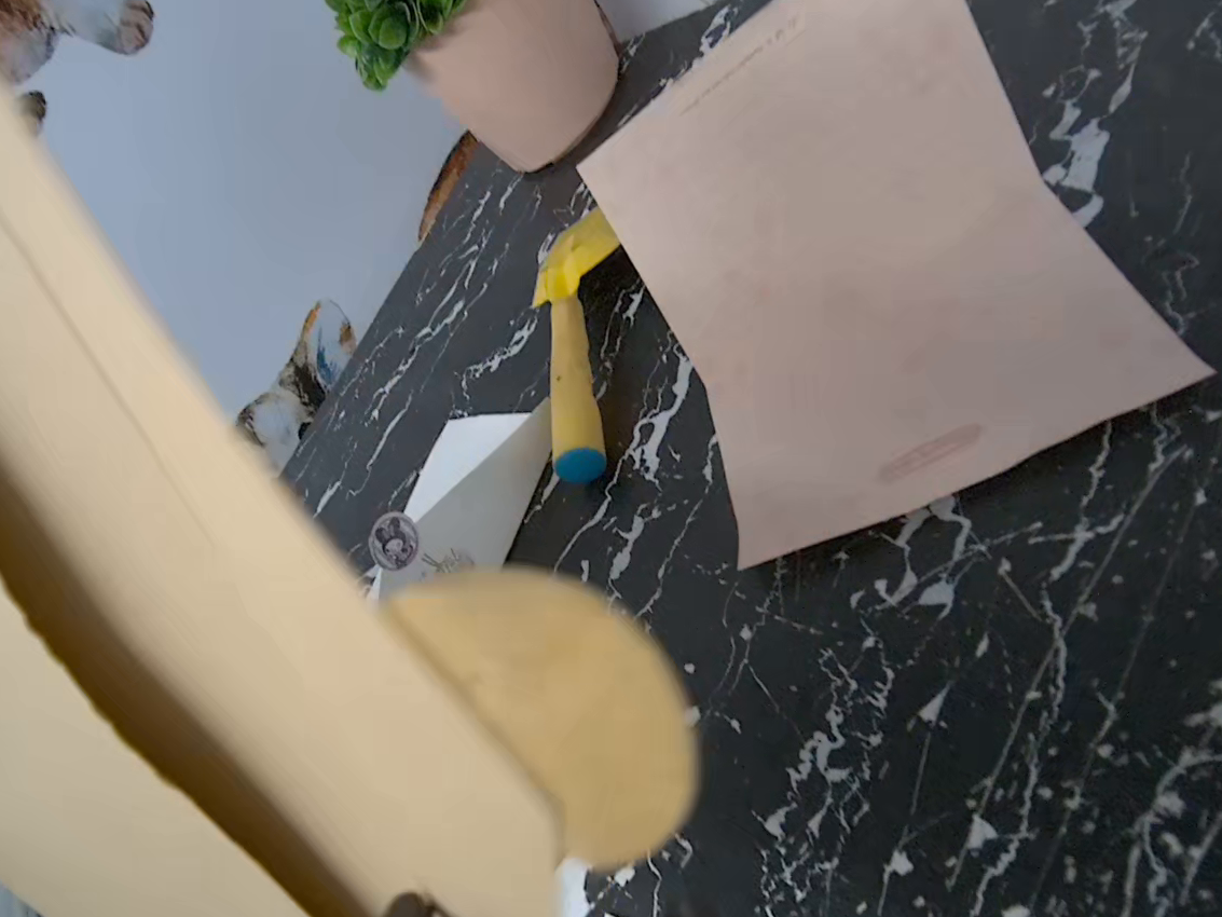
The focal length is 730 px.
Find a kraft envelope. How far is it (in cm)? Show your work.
Pixel: (907, 322)
Edge pixels: (720, 44), (982, 479)
Apparent span = √((982 - 720)² + (479 - 44)²) = 508 px
Real span ≈ 17.3 cm
Depth = focal length · real span / apparent span = 730 · 17.3 / 508 = 24.9 cm
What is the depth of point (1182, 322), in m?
0.212
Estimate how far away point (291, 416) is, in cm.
70.4
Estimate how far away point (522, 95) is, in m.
0.496
